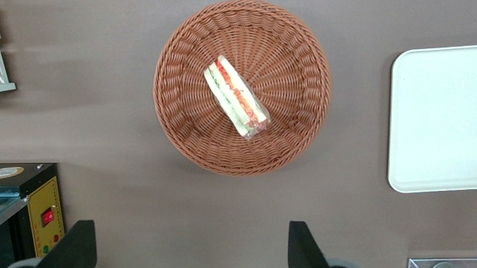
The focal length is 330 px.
Give the depth of the tray at pixel x=438, y=149 relative to the camera. (in millimeters)
Answer:
The camera sees the tray at pixel x=438, y=149 at a depth of 603 mm.
For my lab report, what is the width of the reddish-brown wicker basket at pixel x=270, y=47? (in millimeters)
Answer:
The reddish-brown wicker basket at pixel x=270, y=47 is roughly 290 mm across.
What's the depth of the reddish-brown wicker basket at pixel x=270, y=47 in this frame? (in millimeters)
Answer:
In camera coordinates, the reddish-brown wicker basket at pixel x=270, y=47 has a depth of 565 mm.
